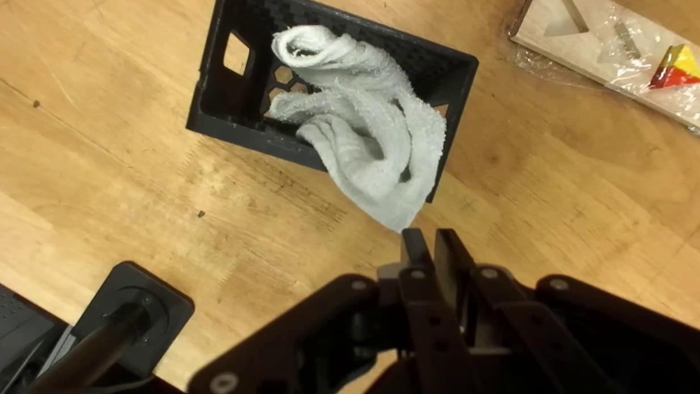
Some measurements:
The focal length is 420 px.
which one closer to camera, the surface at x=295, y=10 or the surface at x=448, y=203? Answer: surface at x=295, y=10
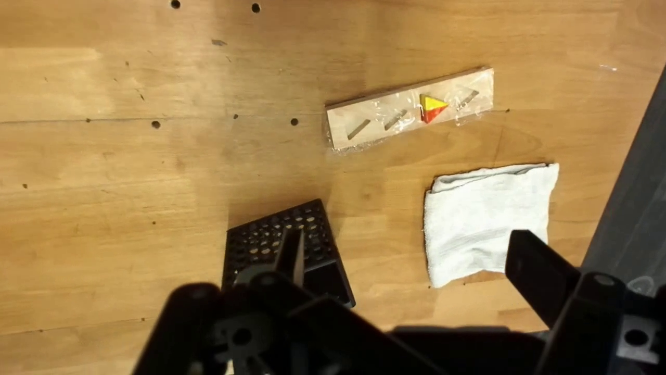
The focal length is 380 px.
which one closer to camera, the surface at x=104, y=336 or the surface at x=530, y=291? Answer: surface at x=530, y=291
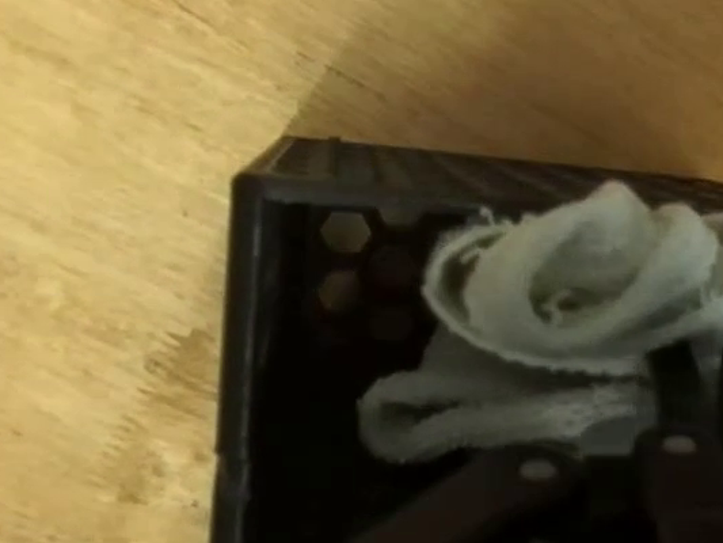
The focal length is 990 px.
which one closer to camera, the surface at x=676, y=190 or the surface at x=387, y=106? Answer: surface at x=676, y=190
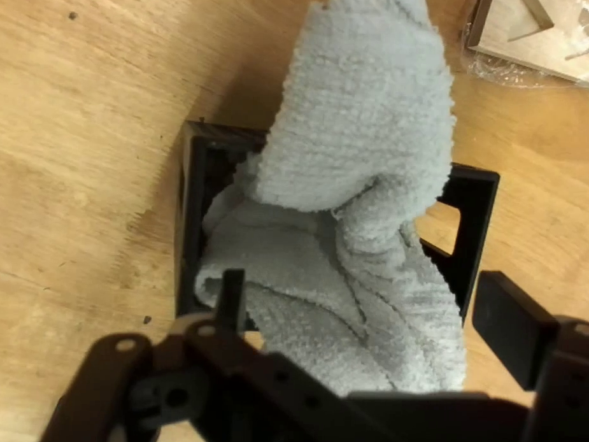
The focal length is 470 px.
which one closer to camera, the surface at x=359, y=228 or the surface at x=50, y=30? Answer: surface at x=359, y=228
